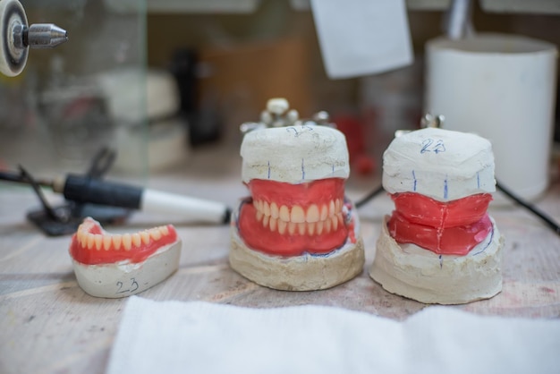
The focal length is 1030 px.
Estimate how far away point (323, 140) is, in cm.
56.4
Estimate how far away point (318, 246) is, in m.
0.58
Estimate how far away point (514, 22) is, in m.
0.87
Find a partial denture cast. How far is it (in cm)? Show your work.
Location: (439, 219)
Edges: (437, 128), (441, 303)
Apparent size = √((441 - 437)² + (303 - 128)²) = 175 px
Actual size ≈ 9.6 cm
Depth = focal length × actual size / apparent size = 1030 × 9.6 / 175 = 56.5 cm
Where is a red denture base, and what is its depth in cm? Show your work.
Location: (292, 227)
Edges: (238, 220), (344, 215)
Apparent size = √((344 - 238)² + (220 - 215)²) = 106 px
Actual size ≈ 6.0 cm
Depth = focal length × actual size / apparent size = 1030 × 6.0 / 106 = 58.3 cm
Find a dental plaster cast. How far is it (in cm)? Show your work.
Location: (296, 207)
Edges: (282, 99), (301, 289)
Apparent size = √((301 - 282)² + (289 - 99)²) = 191 px
Actual size ≈ 10.8 cm
Depth = focal length × actual size / apparent size = 1030 × 10.8 / 191 = 58.2 cm
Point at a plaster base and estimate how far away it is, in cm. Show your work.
Location: (439, 270)
Edges: (371, 267), (500, 274)
Apparent size = √((500 - 371)² + (274 - 267)²) = 129 px
Actual size ≈ 7.1 cm
Depth = focal length × actual size / apparent size = 1030 × 7.1 / 129 = 56.7 cm
